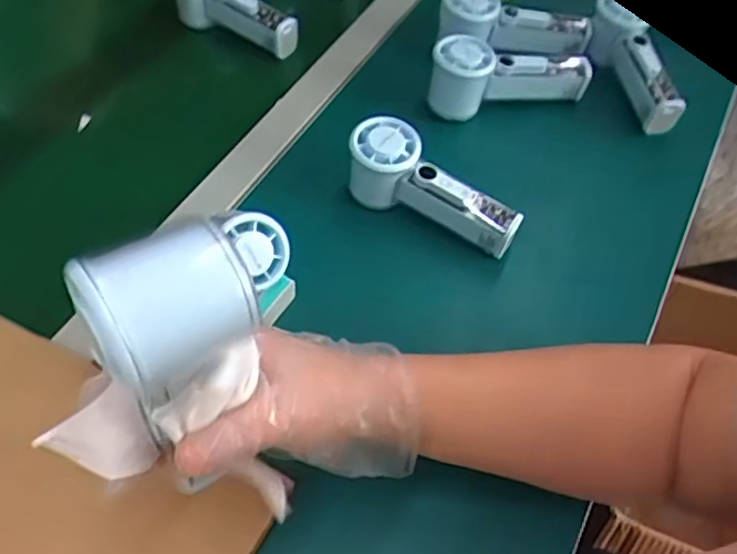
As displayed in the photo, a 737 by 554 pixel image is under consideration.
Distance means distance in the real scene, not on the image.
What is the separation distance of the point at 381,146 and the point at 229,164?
0.317m

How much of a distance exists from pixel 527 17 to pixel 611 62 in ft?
0.328

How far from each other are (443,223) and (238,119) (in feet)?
1.200

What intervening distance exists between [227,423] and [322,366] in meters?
0.062

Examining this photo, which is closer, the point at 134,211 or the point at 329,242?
the point at 329,242

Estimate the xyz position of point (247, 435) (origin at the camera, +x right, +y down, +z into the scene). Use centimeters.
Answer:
(-5.5, 7.2, 28.9)

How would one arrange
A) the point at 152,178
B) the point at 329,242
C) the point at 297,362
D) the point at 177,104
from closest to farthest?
the point at 297,362 → the point at 329,242 → the point at 177,104 → the point at 152,178

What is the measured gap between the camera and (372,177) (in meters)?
0.512

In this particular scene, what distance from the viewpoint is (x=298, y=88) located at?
2.322 feet

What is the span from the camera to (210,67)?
0.738 m

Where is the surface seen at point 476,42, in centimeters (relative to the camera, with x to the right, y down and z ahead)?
(9.9, -21.5, 58.8)

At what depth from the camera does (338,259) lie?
59.5 cm

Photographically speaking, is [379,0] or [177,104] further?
[177,104]

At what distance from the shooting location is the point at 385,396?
32.5 cm

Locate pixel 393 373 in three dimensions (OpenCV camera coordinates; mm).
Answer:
(13, 52, 344)

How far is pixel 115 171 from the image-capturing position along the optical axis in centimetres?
96.1

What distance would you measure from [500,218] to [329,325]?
0.219m

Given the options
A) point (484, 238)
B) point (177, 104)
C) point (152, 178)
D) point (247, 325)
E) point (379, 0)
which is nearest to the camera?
point (247, 325)

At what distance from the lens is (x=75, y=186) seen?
3.312 feet

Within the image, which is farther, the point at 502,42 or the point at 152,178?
the point at 152,178

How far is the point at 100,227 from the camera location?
1039mm

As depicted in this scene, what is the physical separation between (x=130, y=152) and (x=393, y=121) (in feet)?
1.831

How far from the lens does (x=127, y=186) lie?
977 mm
